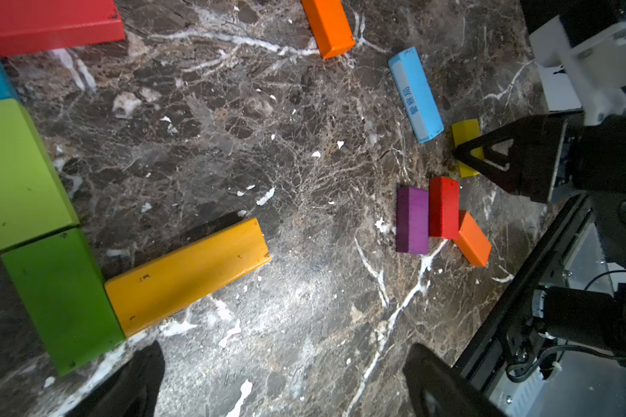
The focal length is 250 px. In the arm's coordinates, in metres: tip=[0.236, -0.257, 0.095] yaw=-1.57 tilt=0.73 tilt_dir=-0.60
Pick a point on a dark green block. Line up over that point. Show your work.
Dark green block: pixel (62, 294)
Spot straight below the gripper: (225, 308)
Offset right in the image ≈ -0.083 m
Offset up in the image ≈ 0.017 m
Image right, in the arm's axes = (cos(yaw), sin(yaw)) = (cos(-1.57), sin(-1.57)) = (0.001, -1.000)
Image up, in the arm's axes = (-sin(yaw), cos(yaw)) = (1.000, 0.001)
Move = offset right · image right + offset up · image up = -0.083 · (0.001, -1.000) + 0.017 · (1.000, 0.001) = (0.017, 0.083) m
New position = tip + move = (0.236, -0.257) + (0.017, 0.083) = (0.253, -0.174) m
Length of the move = √(0.017² + 0.083²) = 0.085 m
Lined up to begin with (within 0.02 m)? 0.085 ≥ 0.02, so no
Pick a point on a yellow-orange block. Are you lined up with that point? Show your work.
Yellow-orange block: pixel (187, 273)
Spot straight below the gripper: (225, 308)
Offset right in the image ≈ -0.026 m
Offset up in the image ≈ 0.024 m
Image right, in the arm's axes = (cos(yaw), sin(yaw)) = (cos(-1.57), sin(-1.57)) = (0.001, -1.000)
Image up, in the arm's axes = (-sin(yaw), cos(yaw)) = (1.000, 0.001)
Move = offset right · image right + offset up · image up = -0.026 · (0.001, -1.000) + 0.024 · (1.000, 0.001) = (0.024, 0.026) m
New position = tip + move = (0.236, -0.257) + (0.024, 0.026) = (0.260, -0.231) m
Length of the move = √(0.024² + 0.026²) = 0.035 m
Lined up (within 0.02 m)? 0.035 ≥ 0.02, so no
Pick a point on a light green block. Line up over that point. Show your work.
Light green block: pixel (3, 173)
Spot straight below the gripper: (225, 308)
Offset right in the image ≈ -0.107 m
Offset up in the image ≈ 0.070 m
Image right, in the arm's axes = (cos(yaw), sin(yaw)) = (cos(-1.57), sin(-1.57)) = (0.001, -1.000)
Image up, in the arm's axes = (-sin(yaw), cos(yaw)) = (1.000, 0.001)
Move = offset right · image right + offset up · image up = -0.107 · (0.001, -1.000) + 0.070 · (1.000, 0.001) = (0.070, 0.107) m
New position = tip + move = (0.236, -0.257) + (0.070, 0.107) = (0.306, -0.150) m
Length of the move = √(0.070² + 0.107²) = 0.128 m
Lined up to begin with (within 0.02 m)? 0.128 ≥ 0.02, so no
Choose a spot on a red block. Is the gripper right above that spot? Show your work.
Red block: pixel (46, 22)
Spot straight below the gripper: (225, 308)
Offset right in the image ≈ -0.097 m
Offset up in the image ≈ 0.142 m
Image right, in the arm's axes = (cos(yaw), sin(yaw)) = (cos(-1.57), sin(-1.57)) = (0.001, -1.000)
Image up, in the arm's axes = (-sin(yaw), cos(yaw)) = (1.000, 0.001)
Move = offset right · image right + offset up · image up = -0.097 · (0.001, -1.000) + 0.142 · (1.000, 0.001) = (0.142, 0.097) m
New position = tip + move = (0.236, -0.257) + (0.142, 0.097) = (0.378, -0.160) m
Length of the move = √(0.142² + 0.097²) = 0.172 m
Lined up (within 0.02 m)? 0.172 ≥ 0.02, so no
